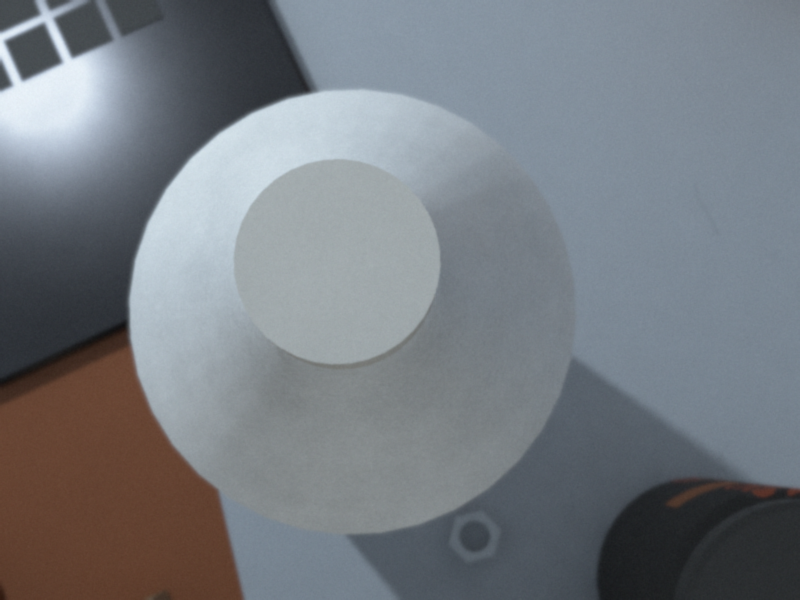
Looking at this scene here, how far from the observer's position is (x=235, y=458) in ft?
0.914

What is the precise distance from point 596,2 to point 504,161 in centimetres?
26.4

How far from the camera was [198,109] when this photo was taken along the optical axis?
524 mm

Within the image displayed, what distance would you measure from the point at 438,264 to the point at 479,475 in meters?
0.080

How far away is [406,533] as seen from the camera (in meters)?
0.522

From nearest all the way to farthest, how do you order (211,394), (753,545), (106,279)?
1. (211,394)
2. (753,545)
3. (106,279)

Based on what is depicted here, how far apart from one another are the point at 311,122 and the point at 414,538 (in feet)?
0.881

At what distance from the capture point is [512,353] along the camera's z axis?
0.891 feet

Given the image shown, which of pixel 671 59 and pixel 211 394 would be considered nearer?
pixel 211 394

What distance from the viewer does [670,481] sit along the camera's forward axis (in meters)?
0.514

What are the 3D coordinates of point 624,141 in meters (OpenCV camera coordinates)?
(0.080, -0.056, 0.536)

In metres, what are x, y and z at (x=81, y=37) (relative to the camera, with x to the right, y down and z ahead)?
(-0.111, -0.092, 0.525)

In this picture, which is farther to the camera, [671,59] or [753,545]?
[671,59]

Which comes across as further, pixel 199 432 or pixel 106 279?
pixel 106 279

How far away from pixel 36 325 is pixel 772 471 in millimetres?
260

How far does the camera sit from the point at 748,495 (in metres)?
0.398

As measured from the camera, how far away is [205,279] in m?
0.260

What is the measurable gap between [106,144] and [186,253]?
263 mm

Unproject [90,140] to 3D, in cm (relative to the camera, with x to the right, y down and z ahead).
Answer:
(-10.7, -5.5, 52.3)

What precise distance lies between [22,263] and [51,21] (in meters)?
0.086

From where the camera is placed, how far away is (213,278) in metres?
0.256

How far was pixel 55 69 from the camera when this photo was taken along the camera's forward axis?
0.525 meters

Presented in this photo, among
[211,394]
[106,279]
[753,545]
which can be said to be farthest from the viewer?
[106,279]
